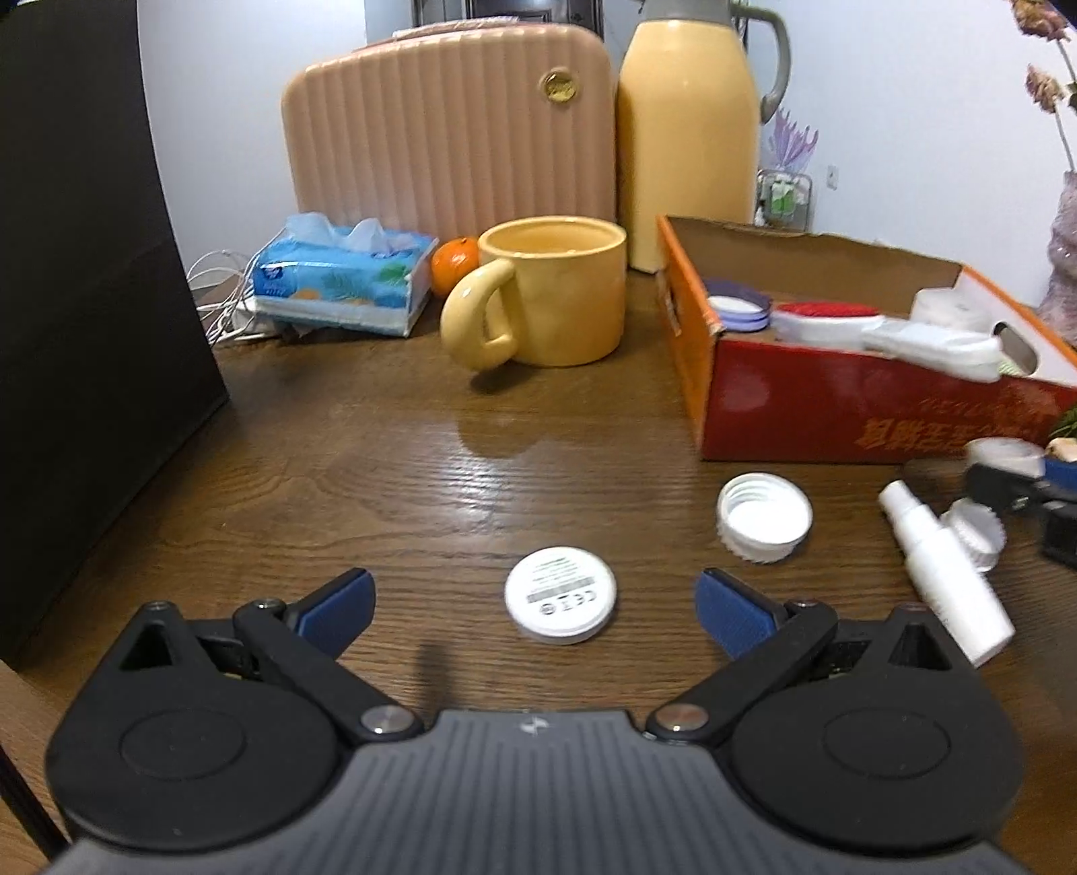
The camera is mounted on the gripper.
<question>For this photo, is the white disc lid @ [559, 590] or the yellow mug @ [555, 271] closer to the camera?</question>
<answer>white disc lid</answer>
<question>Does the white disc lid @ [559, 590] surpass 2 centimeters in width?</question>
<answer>yes</answer>
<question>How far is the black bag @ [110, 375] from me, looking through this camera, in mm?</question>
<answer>212</answer>
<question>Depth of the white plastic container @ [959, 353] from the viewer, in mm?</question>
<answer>131</answer>
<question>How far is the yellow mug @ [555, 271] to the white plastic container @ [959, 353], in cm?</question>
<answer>21.4</answer>
